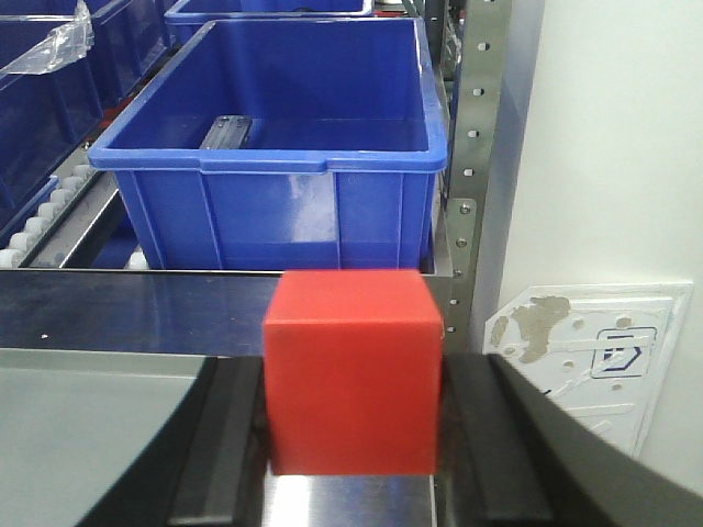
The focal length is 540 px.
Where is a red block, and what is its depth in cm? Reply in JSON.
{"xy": [355, 363], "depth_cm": 10.5}
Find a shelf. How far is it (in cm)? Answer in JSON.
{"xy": [142, 306], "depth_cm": 54.0}
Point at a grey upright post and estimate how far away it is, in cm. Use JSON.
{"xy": [473, 131], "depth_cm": 65.8}
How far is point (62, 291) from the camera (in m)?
0.561
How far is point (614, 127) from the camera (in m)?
0.733
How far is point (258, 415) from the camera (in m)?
0.098
